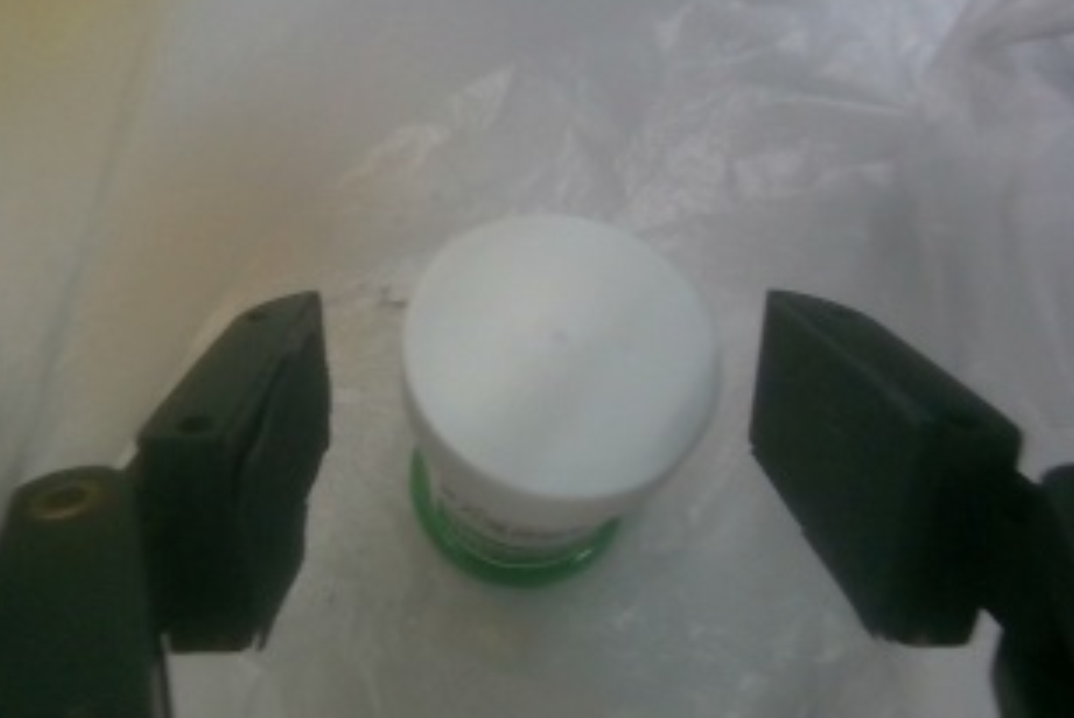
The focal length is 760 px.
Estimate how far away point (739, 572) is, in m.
0.14
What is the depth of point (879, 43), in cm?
21.7
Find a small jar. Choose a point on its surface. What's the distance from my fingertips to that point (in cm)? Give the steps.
Where the fingertips would meet: at (538, 341), depth ≈ 11.2 cm
Small jar: at (557, 387), depth ≈ 9.9 cm
Forward = object depth - fingertip depth = 9.9 - 11.2 = -1.3 cm
Right of the fingertips ≈ 0.1 cm
Down from the fingertips ≈ 0.5 cm
Straight-line distance = √(forward² + right² + down²) = √((-1.3)² + 0.1² + 0.5²) = 1.4 cm
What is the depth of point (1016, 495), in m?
0.07
